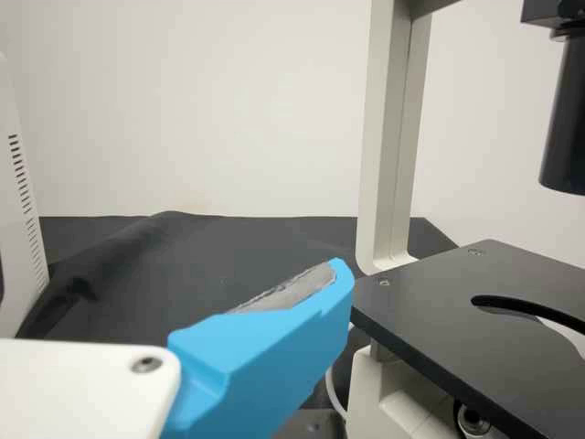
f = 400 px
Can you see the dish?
No.
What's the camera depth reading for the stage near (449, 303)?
27cm.
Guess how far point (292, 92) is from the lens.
96cm.
